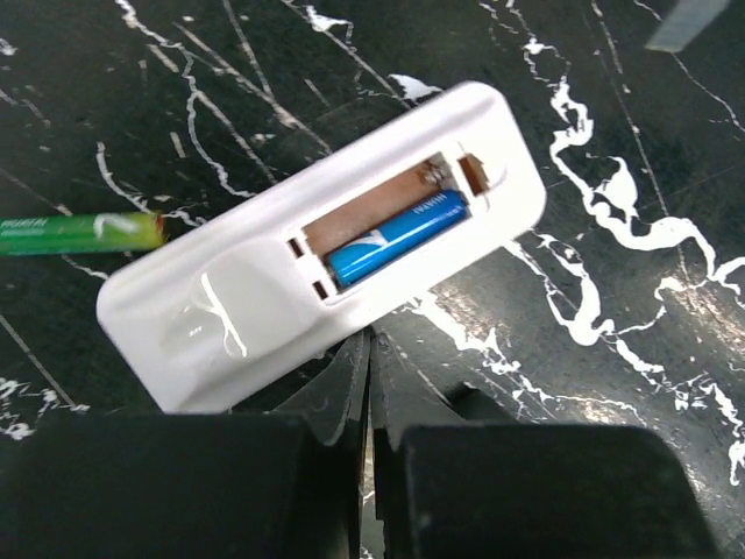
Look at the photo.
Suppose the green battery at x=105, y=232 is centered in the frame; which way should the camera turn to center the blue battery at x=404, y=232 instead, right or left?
Right
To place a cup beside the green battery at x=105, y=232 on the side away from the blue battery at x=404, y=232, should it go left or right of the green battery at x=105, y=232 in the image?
Left
